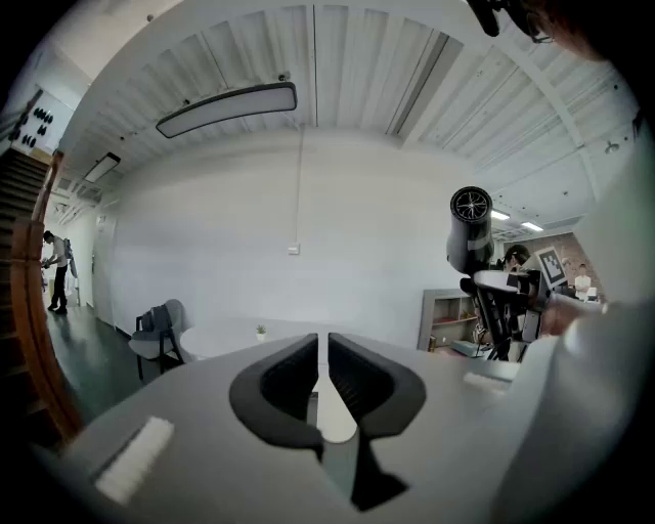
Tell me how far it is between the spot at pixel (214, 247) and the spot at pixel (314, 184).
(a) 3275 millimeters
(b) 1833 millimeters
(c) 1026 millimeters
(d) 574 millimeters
c
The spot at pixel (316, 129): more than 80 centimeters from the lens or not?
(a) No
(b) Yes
b
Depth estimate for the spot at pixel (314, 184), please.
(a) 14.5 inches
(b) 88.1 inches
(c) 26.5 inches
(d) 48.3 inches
d
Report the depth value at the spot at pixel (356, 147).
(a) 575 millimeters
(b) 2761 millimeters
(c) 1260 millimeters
c
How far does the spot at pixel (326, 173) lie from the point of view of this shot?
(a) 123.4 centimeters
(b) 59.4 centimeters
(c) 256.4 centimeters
a
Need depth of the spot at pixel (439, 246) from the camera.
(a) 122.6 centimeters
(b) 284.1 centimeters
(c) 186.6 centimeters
a
